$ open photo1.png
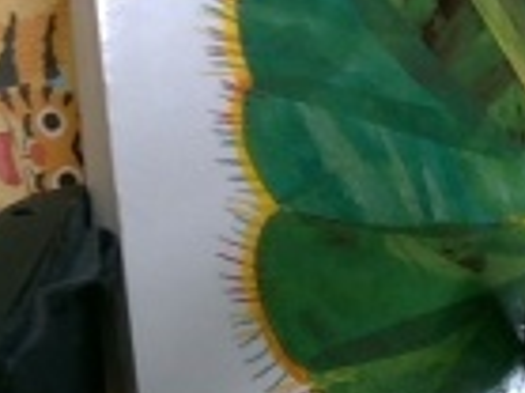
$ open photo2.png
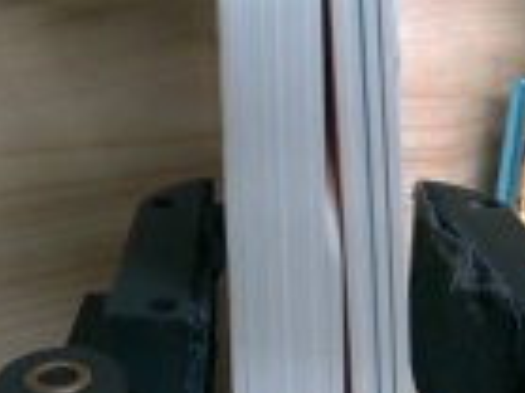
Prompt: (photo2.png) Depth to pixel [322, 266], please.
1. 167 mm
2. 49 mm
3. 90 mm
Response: 3. 90 mm

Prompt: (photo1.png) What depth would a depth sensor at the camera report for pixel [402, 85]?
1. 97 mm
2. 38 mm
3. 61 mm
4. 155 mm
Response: 1. 97 mm

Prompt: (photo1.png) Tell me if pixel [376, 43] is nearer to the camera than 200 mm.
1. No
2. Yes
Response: 2. Yes

